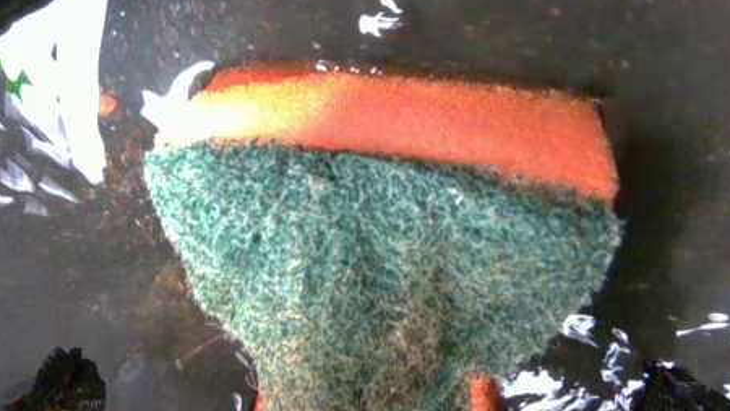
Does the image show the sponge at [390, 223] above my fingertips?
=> Yes.
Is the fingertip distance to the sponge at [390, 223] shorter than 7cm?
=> Yes.
